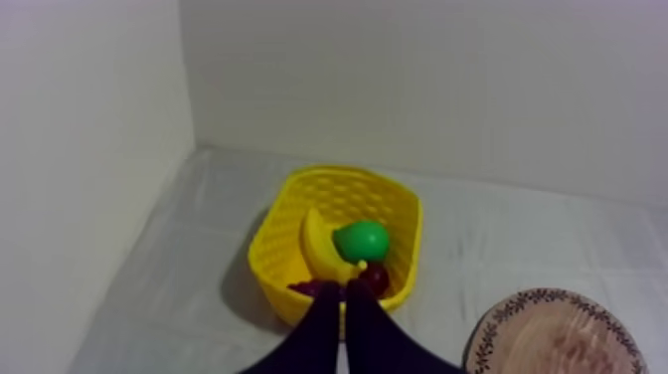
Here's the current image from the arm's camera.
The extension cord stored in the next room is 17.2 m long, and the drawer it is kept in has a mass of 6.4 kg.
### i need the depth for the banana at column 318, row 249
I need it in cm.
approx. 54.7 centimetres

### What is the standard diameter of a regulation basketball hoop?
18 inches (about 45.7 cm)

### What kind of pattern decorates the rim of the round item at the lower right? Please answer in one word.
Leafy

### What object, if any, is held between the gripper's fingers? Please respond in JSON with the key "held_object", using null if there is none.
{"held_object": null}

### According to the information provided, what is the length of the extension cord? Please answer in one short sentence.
The extension cord is 17.2 m long.

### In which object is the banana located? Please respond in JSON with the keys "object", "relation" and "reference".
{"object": "banana", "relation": "in", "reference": "yellow basket"}

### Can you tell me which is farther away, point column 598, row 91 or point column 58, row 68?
point column 598, row 91

